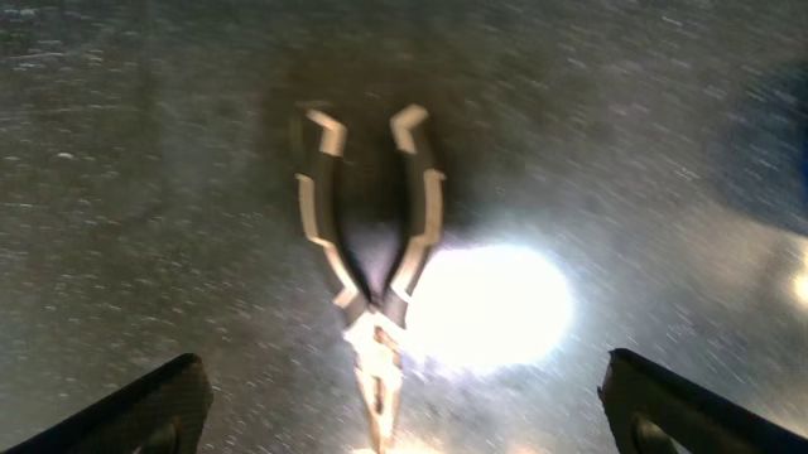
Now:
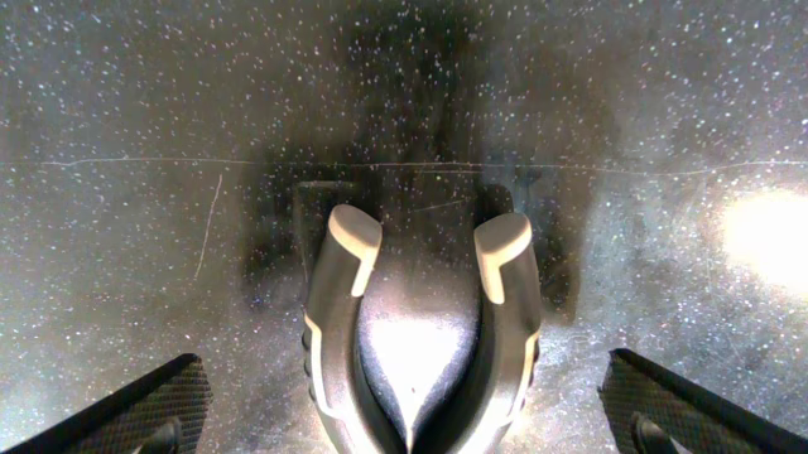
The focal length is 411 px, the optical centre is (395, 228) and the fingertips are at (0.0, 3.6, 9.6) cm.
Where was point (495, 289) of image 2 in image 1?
[408, 144]
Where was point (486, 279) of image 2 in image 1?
[403, 139]
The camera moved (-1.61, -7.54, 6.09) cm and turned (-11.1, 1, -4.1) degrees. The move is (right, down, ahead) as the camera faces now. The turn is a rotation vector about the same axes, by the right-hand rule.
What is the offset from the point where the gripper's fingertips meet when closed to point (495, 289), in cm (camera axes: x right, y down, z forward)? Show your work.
Same point in image 1: (408, 144)
Lens distortion: small
Corrected for the turn = (408, 144) rotated by (11.1, -1, 4.1) degrees = (411, 58)
Disparity in y = 58 - 289 = -231 px
Pixels from centre = 58 - 228 = -170 px
Depth = (focal length * move down - pixels from centre * move ahead) / disparity = (411 * (-7.54) - (-170) * 6.09) / (-231) = (-3098.94 - (-1035.3)) / (-231) = -2063.64 / (-231) = 8.9 cm
Right of the camera = (x - centre x) * depth / focal length = (495 - 395) * 8.9 / 411 = 2.2 cm
Down from the camera = (y - centre y) * depth / focal length = (289 - 228) * 8.9 / 411 = 1.3 cm
From the fingertips = (right, down, depth) - fingertips = (2.2, 1.3, 8.9) - (0.0, 3.6, 9.6) = (2.2, -2.3, -0.7) cm
Would the fingertips close on that exact spot? no
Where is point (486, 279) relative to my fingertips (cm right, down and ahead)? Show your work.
Same point in image 1: (403, 139)
Lens distortion: small
Corrected for the turn = (403, 139) rotated by (11.1, -1, 4.1) degrees = (406, 52)
Disparity in y = 52 - 279 = -227 px
Pixels from centre = 52 - 228 = -176 px
Depth = (focal length * move down - pixels from centre * move ahead) / disparity = (411 * (-7.54) - (-176) * 6.09) / (-227) = (-3098.94 - (-1071.84)) / (-227) = -2027.1 / (-227) = 8.9 cm
Right of the camera = (x - centre x) * depth / focal length = (486 - 395) * 8.9 / 411 = 2.0 cm
Down from the camera = (y - centre y) * depth / focal length = (279 - 228) * 8.9 / 411 = 1.1 cm
From the fingertips = (right, down, depth) - fingertips = (2.0, 1.1, 8.9) - (0.0, 3.6, 9.6) = (2.0, -2.5, -0.7) cm
Would the fingertips close on that exact spot? no
